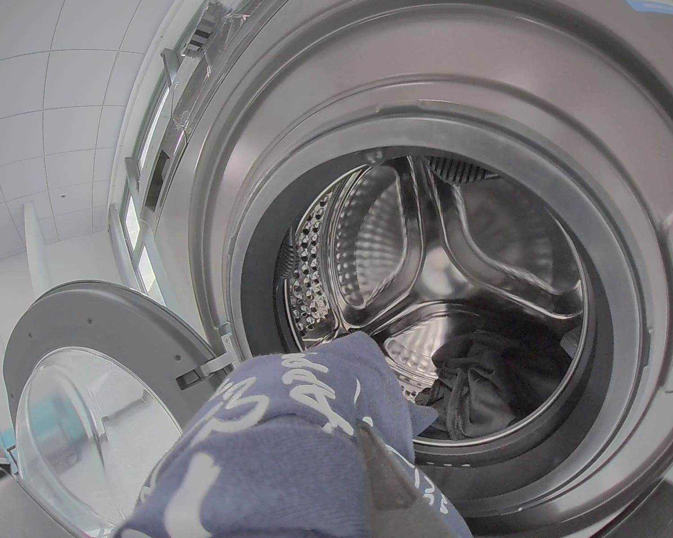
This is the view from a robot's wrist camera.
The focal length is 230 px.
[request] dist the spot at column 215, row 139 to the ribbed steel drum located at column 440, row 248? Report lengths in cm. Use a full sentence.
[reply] The ribbed steel drum located at column 440, row 248 lies at a distance from the spot at column 215, row 139 of about 33.5cm.
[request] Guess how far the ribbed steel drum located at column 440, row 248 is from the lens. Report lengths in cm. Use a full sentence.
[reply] The depth of the ribbed steel drum located at column 440, row 248 is 36.0cm.
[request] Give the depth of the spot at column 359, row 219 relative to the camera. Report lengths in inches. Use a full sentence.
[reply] Measured from the camera, the spot at column 359, row 219 is 18.4in away.
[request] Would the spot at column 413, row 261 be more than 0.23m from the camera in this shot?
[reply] Yes.
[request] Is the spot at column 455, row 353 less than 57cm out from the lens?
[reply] Yes.
